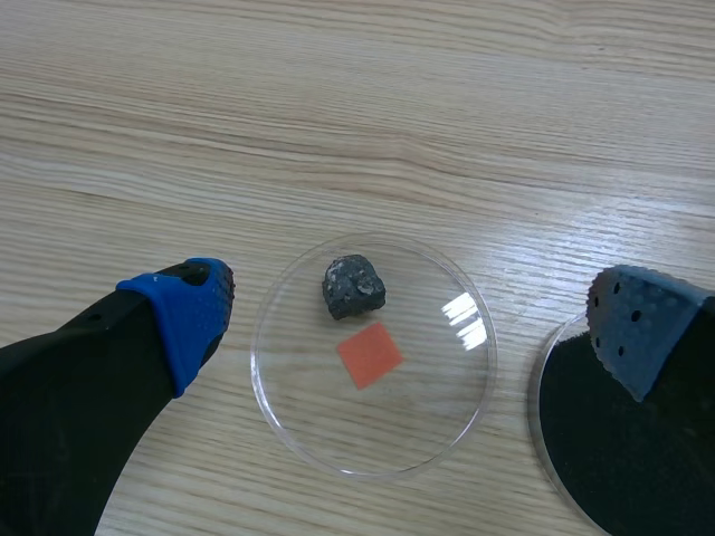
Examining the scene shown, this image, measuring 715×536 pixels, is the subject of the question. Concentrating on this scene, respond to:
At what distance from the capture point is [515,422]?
0.162 m

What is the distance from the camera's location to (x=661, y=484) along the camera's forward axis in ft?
0.490

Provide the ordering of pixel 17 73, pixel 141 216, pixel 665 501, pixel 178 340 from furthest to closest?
pixel 17 73, pixel 141 216, pixel 665 501, pixel 178 340

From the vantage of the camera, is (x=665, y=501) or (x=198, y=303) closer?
(x=198, y=303)

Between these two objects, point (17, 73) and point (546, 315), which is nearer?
point (546, 315)

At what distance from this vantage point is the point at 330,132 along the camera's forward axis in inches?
7.91

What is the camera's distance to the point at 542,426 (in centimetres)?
15.6

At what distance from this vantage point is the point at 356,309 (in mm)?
171

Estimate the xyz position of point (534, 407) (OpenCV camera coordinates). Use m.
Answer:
(0.063, 0.048, 0.160)

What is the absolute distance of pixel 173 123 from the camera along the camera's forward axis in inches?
8.05

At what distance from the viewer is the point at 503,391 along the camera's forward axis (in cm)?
16.4

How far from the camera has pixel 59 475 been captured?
0.199ft

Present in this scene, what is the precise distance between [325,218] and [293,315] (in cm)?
4.4

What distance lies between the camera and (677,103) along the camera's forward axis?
7.93 inches

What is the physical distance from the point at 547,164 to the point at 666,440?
0.386ft

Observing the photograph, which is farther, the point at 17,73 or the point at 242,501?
the point at 17,73

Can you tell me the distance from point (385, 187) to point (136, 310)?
13.1 cm

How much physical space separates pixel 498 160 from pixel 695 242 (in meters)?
0.088

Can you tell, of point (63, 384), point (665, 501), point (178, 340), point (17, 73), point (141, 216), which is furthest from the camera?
point (17, 73)

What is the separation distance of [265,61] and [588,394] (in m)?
0.205

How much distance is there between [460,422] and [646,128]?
0.515 feet

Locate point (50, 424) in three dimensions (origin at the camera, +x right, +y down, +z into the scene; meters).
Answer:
(-0.043, 0.021, 0.060)

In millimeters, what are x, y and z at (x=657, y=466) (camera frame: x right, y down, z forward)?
(103, 66, 151)
